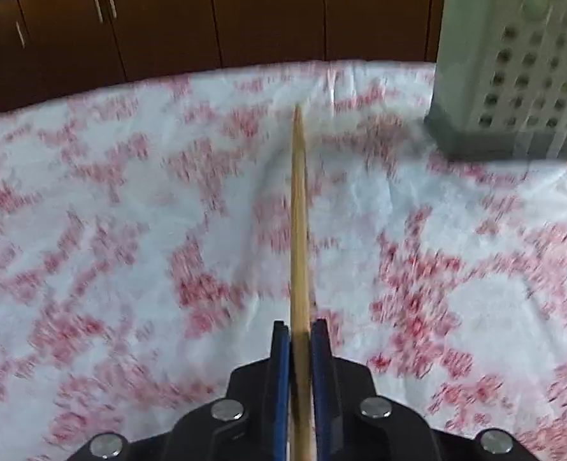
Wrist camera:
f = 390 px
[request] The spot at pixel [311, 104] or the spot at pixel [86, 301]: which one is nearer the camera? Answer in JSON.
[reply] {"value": "spot at pixel [86, 301]"}
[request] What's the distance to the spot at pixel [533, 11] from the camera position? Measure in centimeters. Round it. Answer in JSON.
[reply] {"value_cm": 14}
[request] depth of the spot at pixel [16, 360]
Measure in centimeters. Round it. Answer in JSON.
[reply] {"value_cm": 14}
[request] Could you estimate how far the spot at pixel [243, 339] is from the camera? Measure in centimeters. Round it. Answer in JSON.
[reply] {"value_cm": 15}
